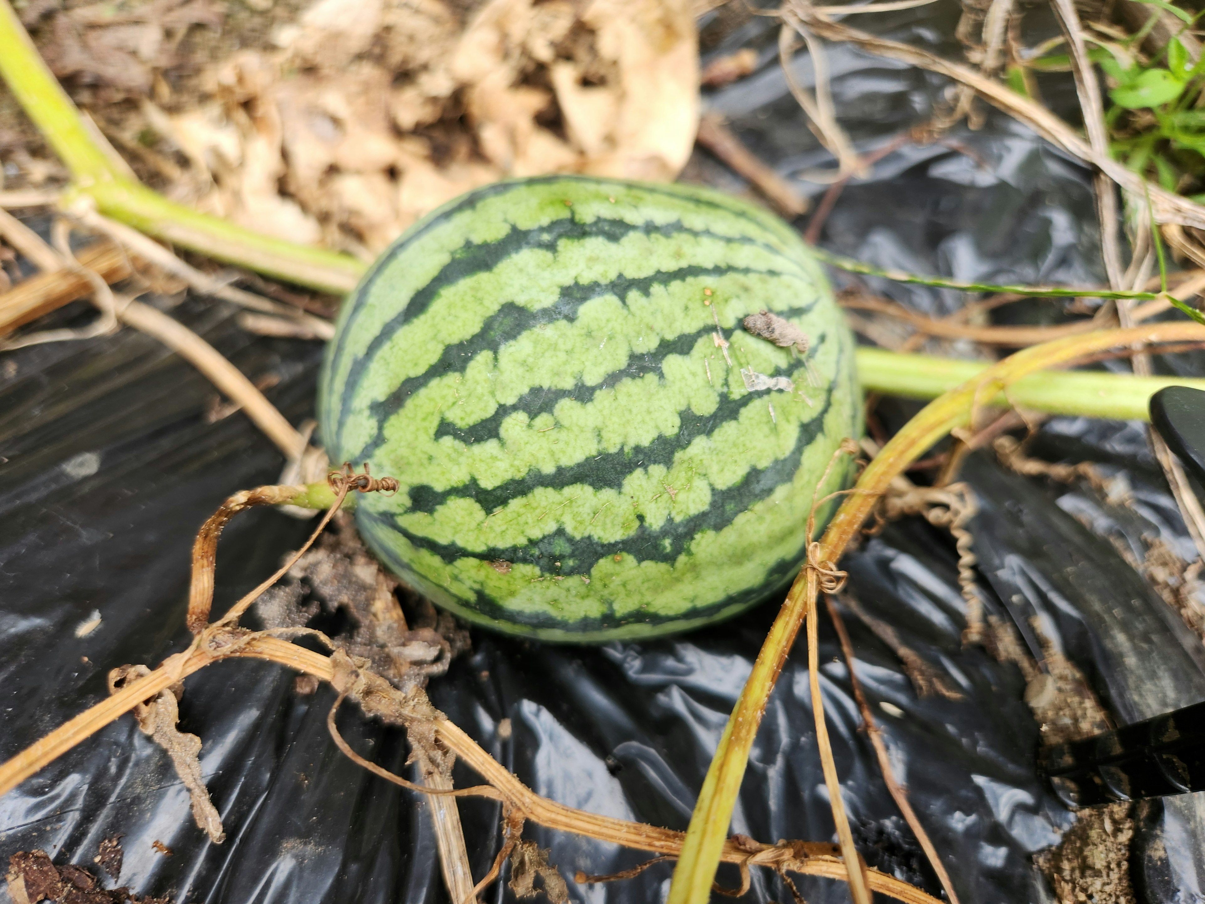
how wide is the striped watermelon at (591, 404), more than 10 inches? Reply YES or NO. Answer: NO
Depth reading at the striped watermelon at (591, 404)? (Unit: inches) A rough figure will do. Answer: From the viewpoint of this photo, the striped watermelon at (591, 404) is 8 inches away.
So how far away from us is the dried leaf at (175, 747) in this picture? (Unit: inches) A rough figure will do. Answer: The distance from the camera to the dried leaf at (175, 747) comes out to 8 inches.
